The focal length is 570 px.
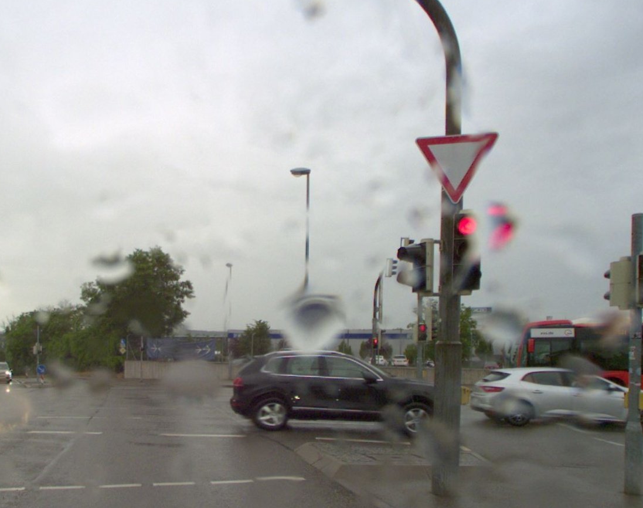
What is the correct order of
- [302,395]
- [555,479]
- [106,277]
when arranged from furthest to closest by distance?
[106,277] > [302,395] > [555,479]

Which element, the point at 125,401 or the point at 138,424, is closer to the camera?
the point at 138,424

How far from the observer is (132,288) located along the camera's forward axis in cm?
4678

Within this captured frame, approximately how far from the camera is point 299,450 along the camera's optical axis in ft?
29.1

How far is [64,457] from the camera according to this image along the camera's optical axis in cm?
791

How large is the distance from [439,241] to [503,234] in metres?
0.63

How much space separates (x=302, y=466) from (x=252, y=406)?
4.47m

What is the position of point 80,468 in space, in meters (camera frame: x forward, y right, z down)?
(6.99, -3.25, 2.87)

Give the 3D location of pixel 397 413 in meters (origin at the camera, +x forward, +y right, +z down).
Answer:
(11.96, 1.46, 3.19)

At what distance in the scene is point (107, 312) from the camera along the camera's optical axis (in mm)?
49006

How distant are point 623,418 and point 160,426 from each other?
33.3 feet

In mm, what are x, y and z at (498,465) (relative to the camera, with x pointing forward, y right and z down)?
(8951, 2503, 3088)

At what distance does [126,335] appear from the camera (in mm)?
48456

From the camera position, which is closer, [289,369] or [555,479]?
[555,479]

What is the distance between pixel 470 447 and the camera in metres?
10.5

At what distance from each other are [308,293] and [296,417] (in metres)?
8.79

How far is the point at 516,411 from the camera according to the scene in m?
15.2

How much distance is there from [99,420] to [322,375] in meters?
5.72

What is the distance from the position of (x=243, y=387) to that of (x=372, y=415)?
2.68 metres

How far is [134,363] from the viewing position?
142 ft

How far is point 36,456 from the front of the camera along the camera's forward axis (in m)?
7.89

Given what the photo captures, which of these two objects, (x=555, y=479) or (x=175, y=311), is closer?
(x=555, y=479)

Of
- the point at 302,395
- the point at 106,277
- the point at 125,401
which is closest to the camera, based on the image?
the point at 302,395
